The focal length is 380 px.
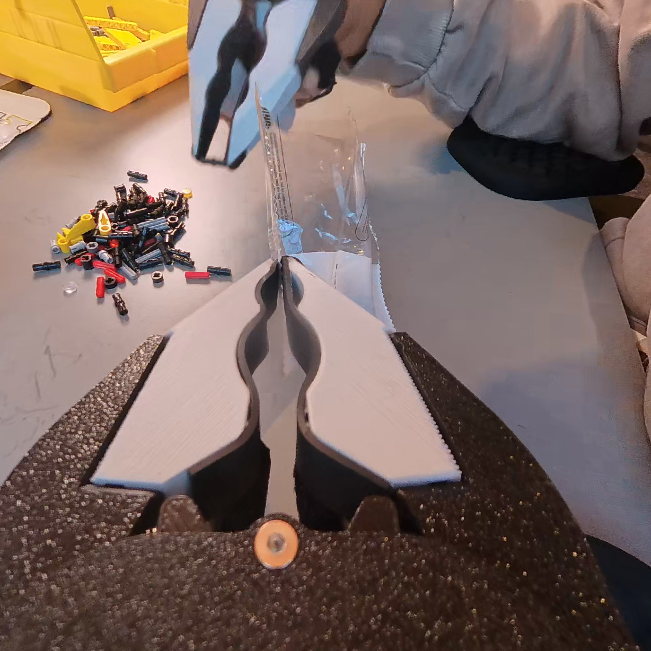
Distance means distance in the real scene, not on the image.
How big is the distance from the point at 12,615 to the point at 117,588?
0.040 feet

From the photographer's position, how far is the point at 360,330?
0.330 ft

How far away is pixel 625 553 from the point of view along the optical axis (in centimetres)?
17.9

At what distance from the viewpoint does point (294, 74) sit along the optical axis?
202 mm

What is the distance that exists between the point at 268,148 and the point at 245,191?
0.572ft

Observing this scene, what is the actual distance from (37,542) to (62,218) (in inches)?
11.25

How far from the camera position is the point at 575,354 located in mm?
263

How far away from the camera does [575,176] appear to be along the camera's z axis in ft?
1.200

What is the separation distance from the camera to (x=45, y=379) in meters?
0.193

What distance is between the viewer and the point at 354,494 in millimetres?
72

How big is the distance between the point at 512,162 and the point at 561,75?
0.233 feet

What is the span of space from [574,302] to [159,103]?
0.434 meters

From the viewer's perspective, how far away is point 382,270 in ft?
0.924

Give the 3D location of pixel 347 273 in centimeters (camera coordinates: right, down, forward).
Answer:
(0.8, -2.3, 16.2)

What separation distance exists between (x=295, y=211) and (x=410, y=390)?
3.95 inches

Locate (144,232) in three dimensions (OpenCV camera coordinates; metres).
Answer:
(-0.128, -0.066, 0.251)

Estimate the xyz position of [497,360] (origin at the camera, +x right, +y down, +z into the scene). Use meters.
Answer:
(0.104, 0.020, 0.250)

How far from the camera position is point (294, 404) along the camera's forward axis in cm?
20.9
